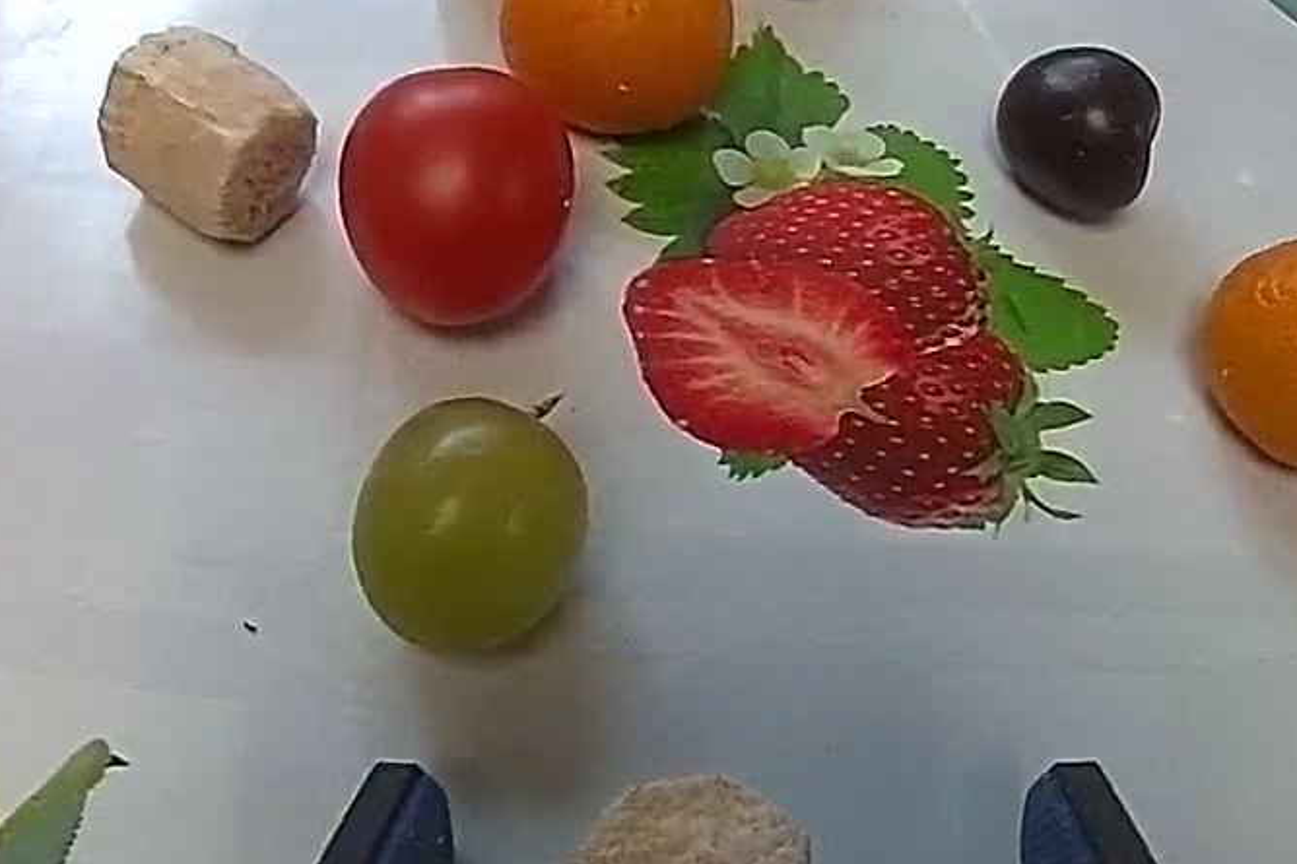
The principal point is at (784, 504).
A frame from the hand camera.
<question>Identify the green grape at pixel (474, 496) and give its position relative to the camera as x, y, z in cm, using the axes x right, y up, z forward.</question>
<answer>[-2.7, -0.2, 12.2]</answer>
